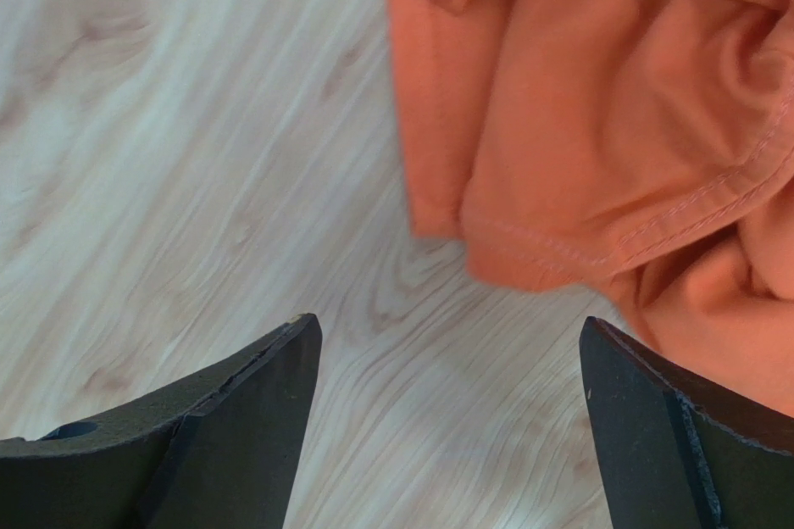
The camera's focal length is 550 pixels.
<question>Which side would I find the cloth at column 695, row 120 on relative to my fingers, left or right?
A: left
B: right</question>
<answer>B</answer>
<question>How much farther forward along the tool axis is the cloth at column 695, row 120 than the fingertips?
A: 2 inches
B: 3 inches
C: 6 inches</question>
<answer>A</answer>
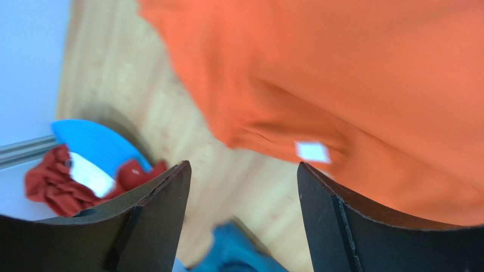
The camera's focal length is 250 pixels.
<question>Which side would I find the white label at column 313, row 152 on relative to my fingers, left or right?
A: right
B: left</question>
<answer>A</answer>
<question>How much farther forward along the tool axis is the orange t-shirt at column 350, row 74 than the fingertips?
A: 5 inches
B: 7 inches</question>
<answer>A</answer>
